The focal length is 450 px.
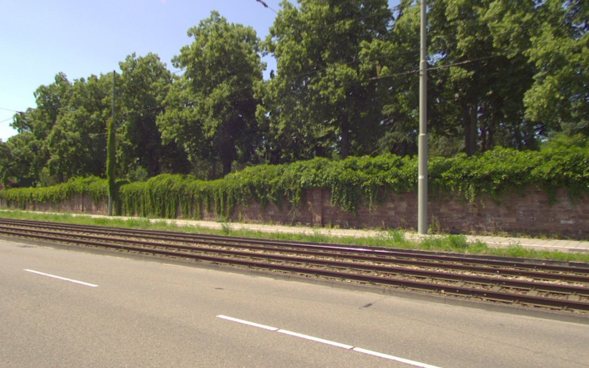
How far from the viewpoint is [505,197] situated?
1777cm

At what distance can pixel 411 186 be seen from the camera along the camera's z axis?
19864mm

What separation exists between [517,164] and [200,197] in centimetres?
1886

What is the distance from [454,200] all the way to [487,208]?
48.8 inches

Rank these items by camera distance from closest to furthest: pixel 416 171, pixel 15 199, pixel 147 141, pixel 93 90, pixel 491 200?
1. pixel 491 200
2. pixel 416 171
3. pixel 147 141
4. pixel 93 90
5. pixel 15 199

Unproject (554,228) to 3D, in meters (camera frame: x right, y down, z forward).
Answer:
(9.21, 1.54, 16.79)

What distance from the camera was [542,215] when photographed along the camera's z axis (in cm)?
1711

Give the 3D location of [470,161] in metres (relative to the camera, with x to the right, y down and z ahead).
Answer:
(6.82, -0.85, 18.16)

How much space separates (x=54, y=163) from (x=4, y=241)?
40.5 m

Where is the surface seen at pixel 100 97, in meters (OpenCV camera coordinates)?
(-18.72, -8.10, 41.98)

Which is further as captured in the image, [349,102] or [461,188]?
[349,102]

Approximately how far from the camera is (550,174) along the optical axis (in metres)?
16.9

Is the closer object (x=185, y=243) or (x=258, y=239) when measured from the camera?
(x=185, y=243)

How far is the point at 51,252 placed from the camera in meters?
11.2

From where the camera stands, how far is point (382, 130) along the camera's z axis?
2365 centimetres

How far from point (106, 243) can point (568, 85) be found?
1726 centimetres

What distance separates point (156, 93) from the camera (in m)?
45.8

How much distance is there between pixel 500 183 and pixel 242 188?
1375 cm

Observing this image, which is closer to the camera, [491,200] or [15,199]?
[491,200]

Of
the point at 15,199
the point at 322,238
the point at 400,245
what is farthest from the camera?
the point at 15,199

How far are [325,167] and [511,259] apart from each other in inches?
448

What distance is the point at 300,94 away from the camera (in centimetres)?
2603

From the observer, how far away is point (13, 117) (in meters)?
63.7
